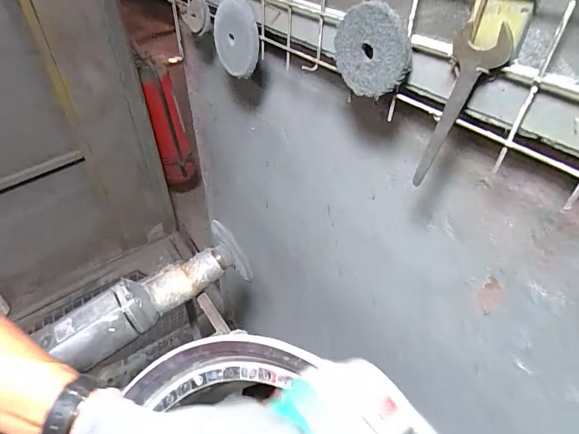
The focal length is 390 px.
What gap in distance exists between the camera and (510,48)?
0.296 meters

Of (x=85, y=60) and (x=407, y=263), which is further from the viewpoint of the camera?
(x=85, y=60)

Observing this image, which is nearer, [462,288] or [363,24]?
[363,24]

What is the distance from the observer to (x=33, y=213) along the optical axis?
1.327 metres

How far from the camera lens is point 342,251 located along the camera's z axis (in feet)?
2.299

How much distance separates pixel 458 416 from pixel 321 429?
482 mm

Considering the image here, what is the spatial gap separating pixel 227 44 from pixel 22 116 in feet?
2.907

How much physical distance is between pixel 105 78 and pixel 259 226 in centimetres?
75.2

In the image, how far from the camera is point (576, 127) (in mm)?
301

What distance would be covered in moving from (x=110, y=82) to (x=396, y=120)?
3.444ft

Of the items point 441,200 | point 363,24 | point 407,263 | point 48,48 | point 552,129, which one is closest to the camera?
point 552,129

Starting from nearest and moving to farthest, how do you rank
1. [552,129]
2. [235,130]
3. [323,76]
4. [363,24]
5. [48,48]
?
[552,129]
[363,24]
[323,76]
[235,130]
[48,48]

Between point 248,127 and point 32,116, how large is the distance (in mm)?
799

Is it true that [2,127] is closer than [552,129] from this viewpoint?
No

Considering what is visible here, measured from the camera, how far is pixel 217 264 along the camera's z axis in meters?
0.713

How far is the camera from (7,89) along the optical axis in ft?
3.308

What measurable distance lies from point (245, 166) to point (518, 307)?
547 millimetres

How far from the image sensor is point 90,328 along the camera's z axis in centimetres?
60.1

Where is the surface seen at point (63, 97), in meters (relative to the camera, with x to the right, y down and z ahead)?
(-0.723, -0.380, 1.114)

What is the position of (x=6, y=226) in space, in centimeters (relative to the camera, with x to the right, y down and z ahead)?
(-104.7, 3.7, 130.4)

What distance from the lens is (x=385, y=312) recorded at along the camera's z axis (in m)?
0.687

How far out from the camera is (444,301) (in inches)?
22.19

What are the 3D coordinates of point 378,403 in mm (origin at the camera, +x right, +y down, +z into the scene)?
(58, 125, 288)
